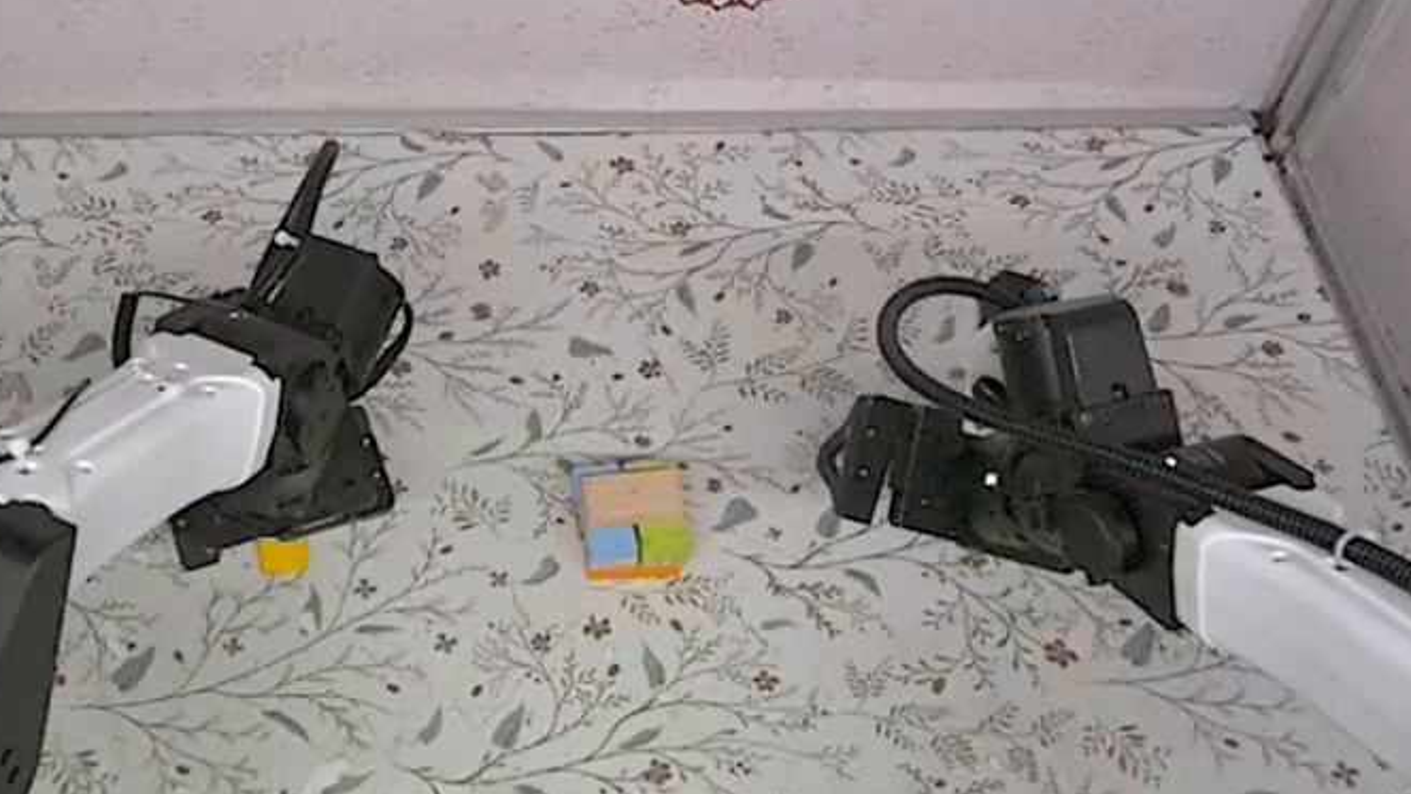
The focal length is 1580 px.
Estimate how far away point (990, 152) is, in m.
1.23
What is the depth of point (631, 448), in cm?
105.2
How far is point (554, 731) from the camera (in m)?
0.93
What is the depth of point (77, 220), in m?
1.18
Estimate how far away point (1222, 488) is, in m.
0.64
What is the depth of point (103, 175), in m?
1.22
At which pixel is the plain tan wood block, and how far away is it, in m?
(645, 497), 0.969 m
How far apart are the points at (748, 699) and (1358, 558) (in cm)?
42.1
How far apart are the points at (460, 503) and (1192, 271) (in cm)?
56.8
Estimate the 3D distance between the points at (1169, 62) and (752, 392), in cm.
46.5
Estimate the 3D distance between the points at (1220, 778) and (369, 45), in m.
0.77
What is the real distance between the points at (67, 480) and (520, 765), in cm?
44.1
